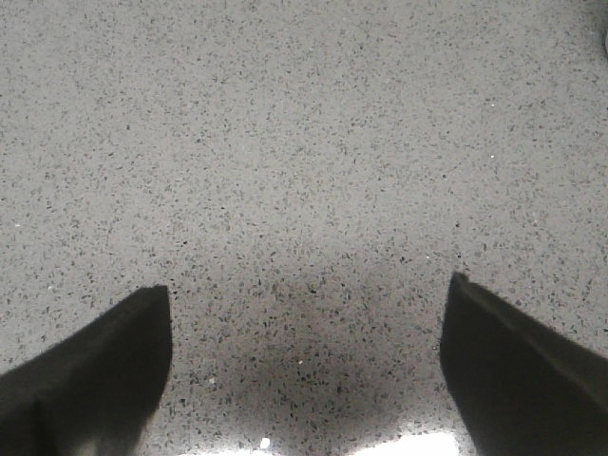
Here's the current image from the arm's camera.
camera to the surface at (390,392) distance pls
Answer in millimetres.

252 millimetres

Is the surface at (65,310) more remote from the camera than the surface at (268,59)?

no

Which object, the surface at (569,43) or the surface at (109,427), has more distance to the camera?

the surface at (569,43)

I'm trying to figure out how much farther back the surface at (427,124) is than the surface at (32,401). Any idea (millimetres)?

246 millimetres

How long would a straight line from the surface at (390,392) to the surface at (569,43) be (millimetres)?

269 millimetres

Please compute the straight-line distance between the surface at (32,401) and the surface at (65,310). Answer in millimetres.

233 millimetres

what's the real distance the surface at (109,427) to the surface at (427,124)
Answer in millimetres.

272 millimetres

